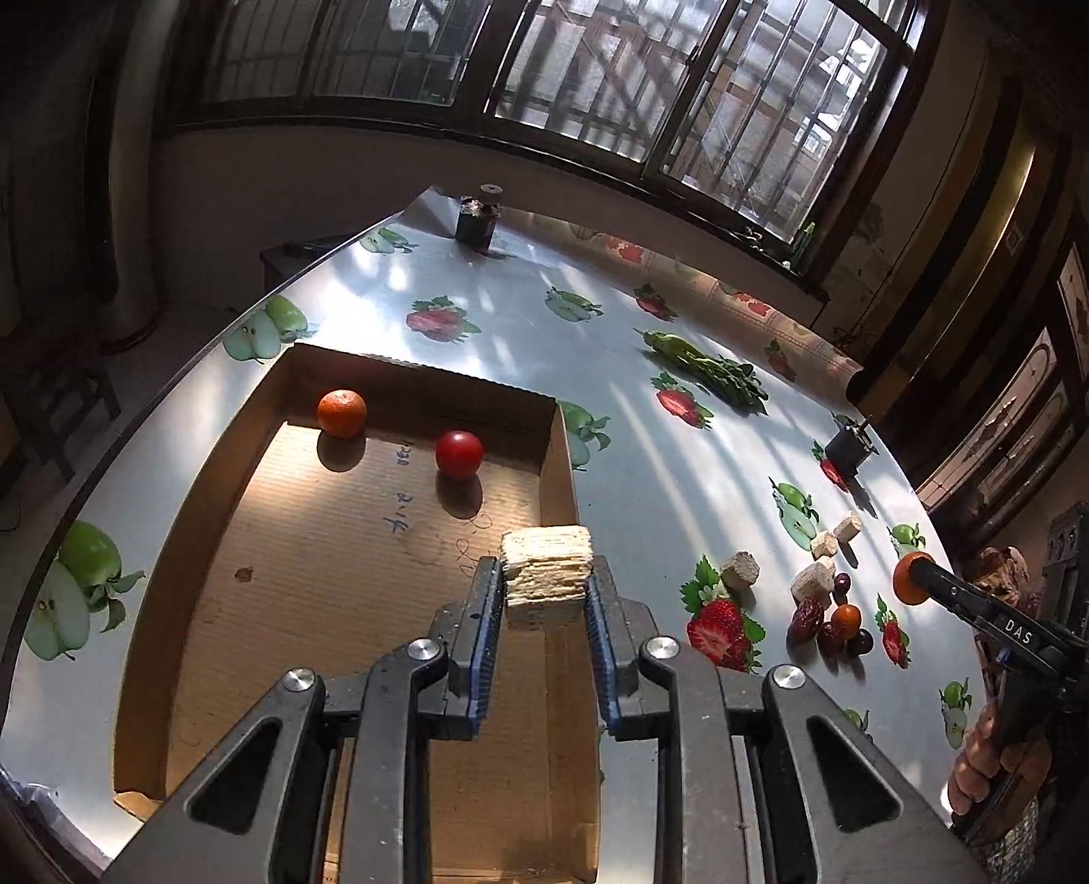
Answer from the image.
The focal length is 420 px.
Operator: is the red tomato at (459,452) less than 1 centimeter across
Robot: No
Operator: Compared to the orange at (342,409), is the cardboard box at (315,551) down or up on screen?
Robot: Down
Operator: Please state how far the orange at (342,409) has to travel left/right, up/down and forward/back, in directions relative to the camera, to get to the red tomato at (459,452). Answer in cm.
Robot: 7.5 centimeters to the right, 2.7 centimeters down, 0.8 centimeters forward
